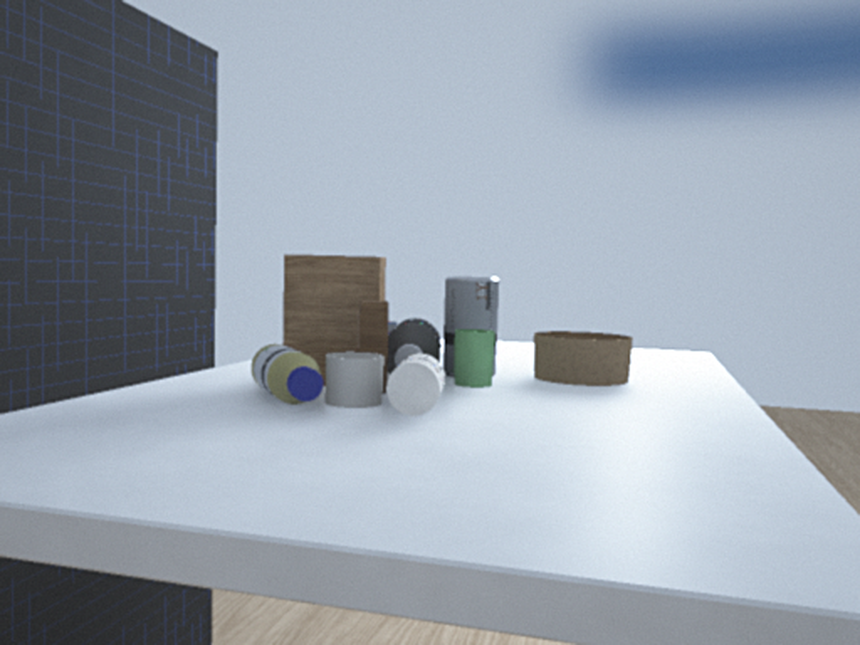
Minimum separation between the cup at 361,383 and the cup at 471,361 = 13 cm
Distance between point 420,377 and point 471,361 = 18 cm
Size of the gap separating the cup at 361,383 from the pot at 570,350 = 25 cm
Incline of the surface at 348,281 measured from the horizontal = 90°
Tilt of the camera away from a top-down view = 86°
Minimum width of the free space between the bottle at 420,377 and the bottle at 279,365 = 6 cm
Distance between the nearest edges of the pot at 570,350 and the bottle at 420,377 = 19 cm
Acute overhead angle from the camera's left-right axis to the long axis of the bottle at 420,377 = 86°
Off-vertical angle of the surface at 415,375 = 0°
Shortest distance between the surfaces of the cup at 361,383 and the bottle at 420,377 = 1 cm
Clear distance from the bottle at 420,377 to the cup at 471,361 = 8 cm
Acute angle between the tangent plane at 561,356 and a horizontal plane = 88°
